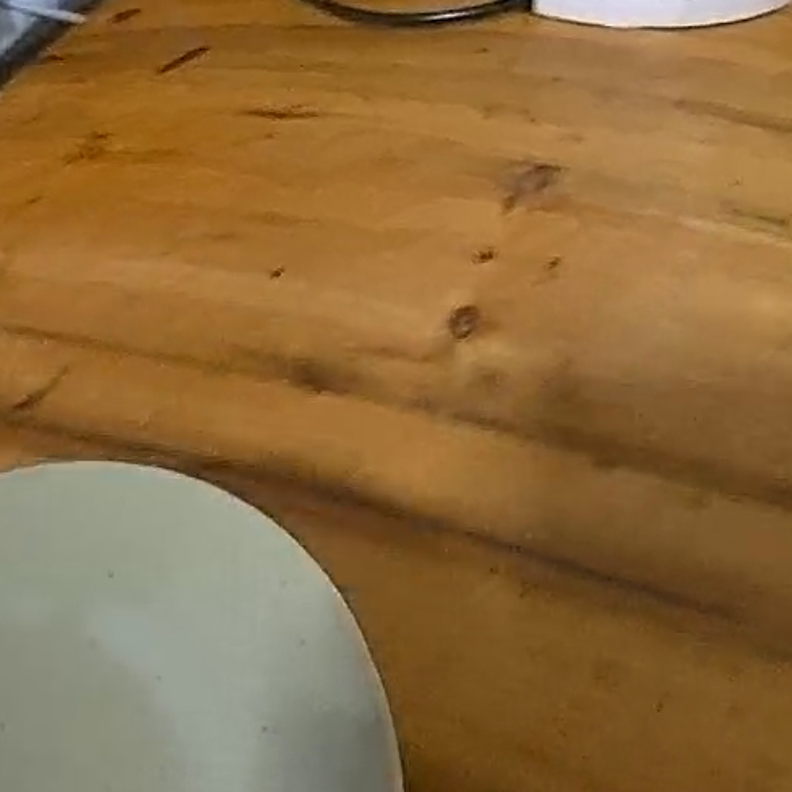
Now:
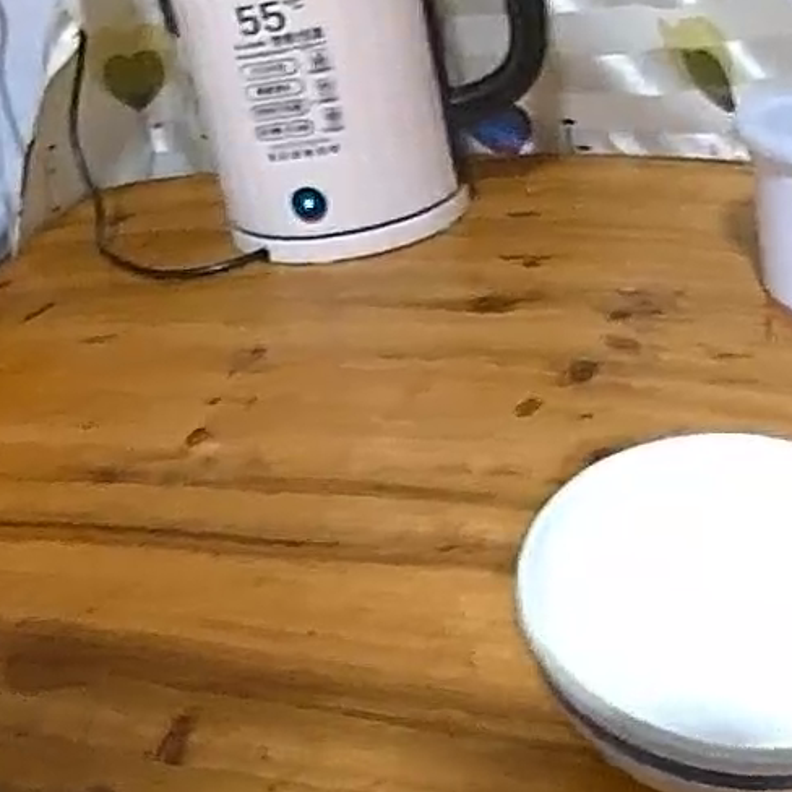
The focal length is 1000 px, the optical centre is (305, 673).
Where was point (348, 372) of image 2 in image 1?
[699, 237]
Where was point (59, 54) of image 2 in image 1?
out of view
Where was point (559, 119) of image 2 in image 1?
out of view
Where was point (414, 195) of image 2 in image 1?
out of view
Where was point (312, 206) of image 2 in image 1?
out of view
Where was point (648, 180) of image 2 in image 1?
out of view
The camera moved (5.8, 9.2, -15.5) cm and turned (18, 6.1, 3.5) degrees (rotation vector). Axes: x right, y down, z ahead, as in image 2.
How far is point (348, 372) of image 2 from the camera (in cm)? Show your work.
Same point in image 1: (699, 237)
Lens distortion: too large to triangulate
Estimated depth: about 43.9 cm
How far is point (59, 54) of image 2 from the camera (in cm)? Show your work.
Same point in image 1: out of view, so can't triangulate
Estimated depth: about 57.3 cm
